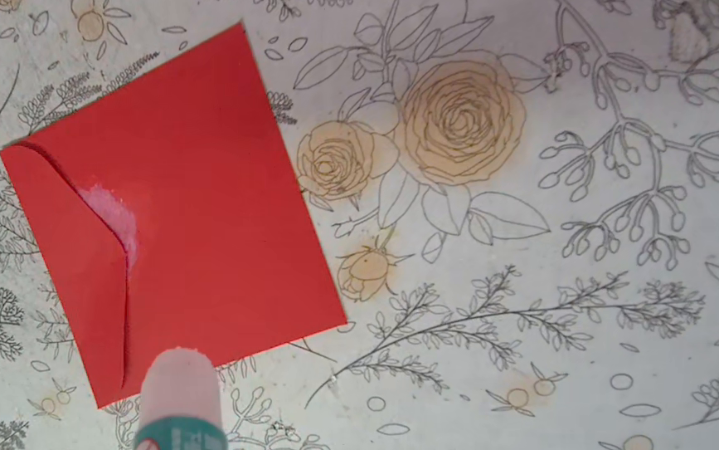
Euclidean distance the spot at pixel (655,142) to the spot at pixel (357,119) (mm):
85
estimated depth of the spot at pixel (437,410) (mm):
209
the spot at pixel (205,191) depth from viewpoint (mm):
199
